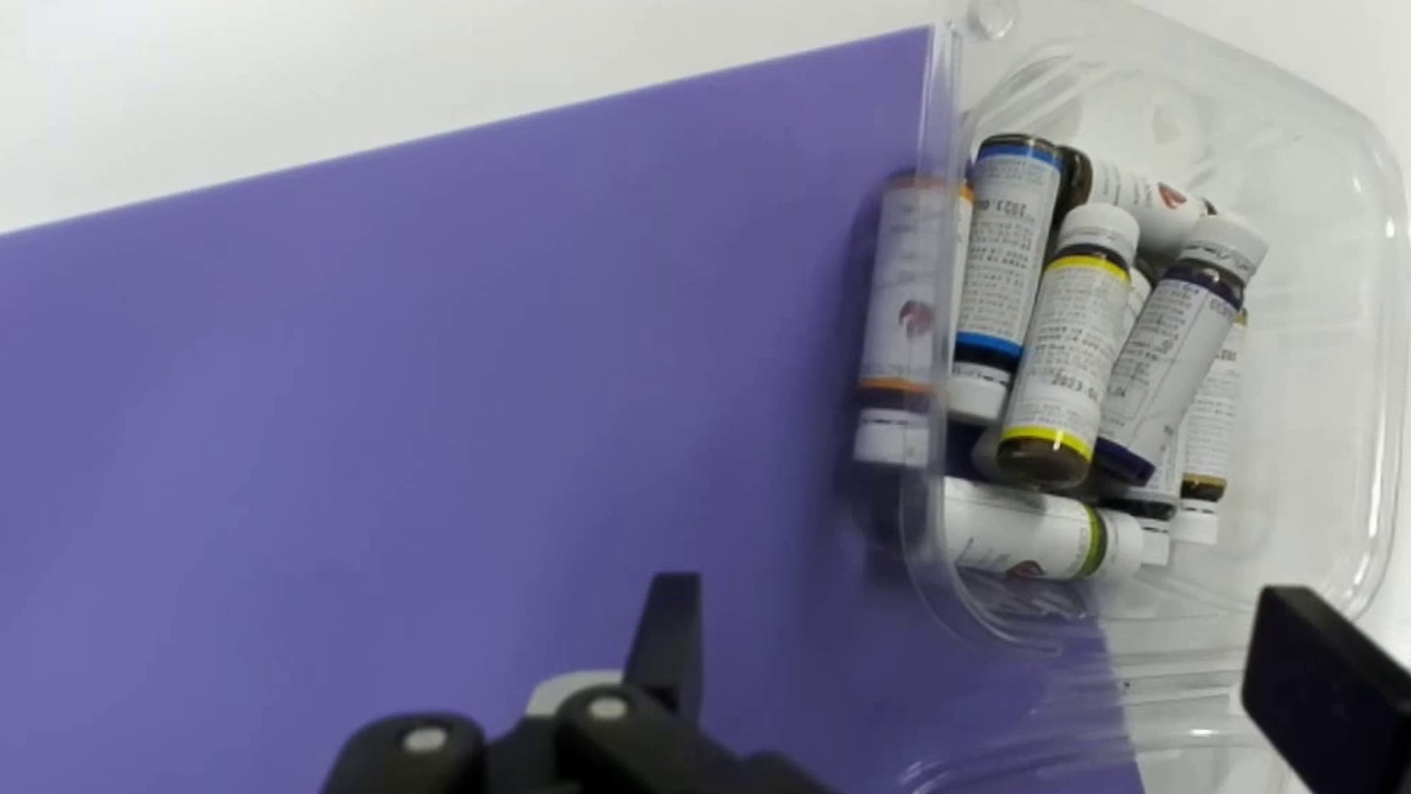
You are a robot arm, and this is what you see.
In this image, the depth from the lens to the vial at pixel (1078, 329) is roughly 0.268 m.
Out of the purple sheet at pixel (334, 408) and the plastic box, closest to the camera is the purple sheet.
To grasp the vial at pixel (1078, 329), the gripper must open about 0.024 m.
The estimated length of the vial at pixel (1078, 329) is 0.081 m.
